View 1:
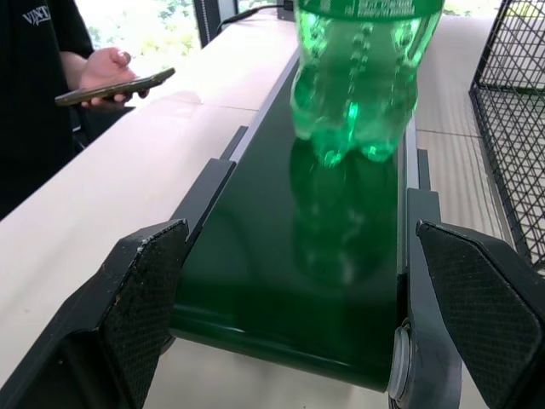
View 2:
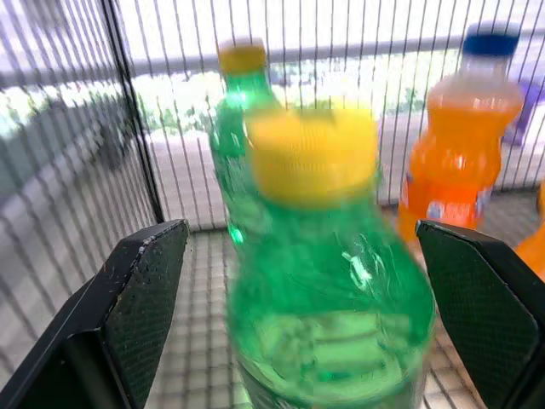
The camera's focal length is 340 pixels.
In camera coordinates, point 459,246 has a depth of 81 mm.
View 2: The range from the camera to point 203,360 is 231 mm.
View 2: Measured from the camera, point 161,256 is 83 mm away.
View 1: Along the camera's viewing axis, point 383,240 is 141 mm out.
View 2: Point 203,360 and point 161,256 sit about 177 mm from each other.
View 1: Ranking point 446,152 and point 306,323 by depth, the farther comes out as point 446,152.
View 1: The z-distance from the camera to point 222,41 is 524 mm.
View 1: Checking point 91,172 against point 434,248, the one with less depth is point 434,248.
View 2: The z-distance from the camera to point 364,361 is 86 mm.
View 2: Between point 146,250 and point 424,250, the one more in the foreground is point 146,250.
